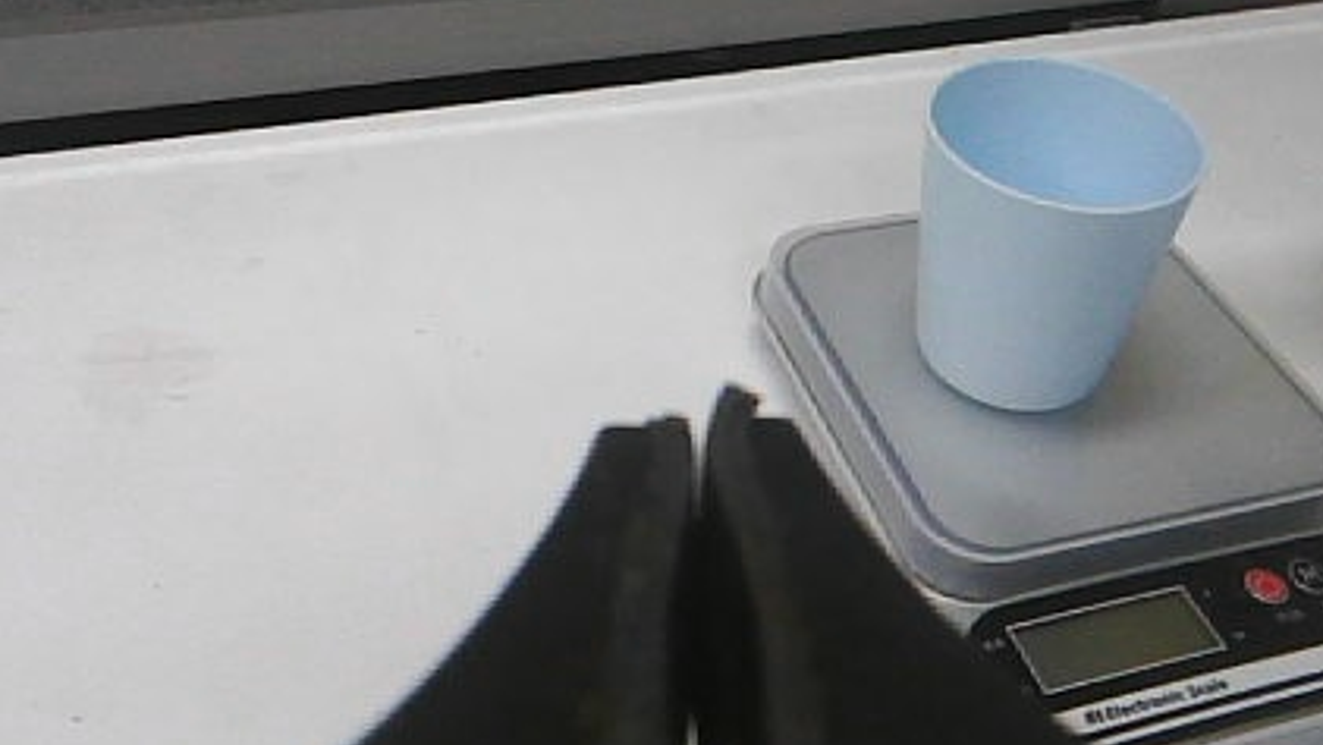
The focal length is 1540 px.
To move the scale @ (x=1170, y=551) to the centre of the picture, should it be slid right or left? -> left
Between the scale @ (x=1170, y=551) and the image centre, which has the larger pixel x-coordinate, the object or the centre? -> the object
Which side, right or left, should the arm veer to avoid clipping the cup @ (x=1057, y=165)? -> left
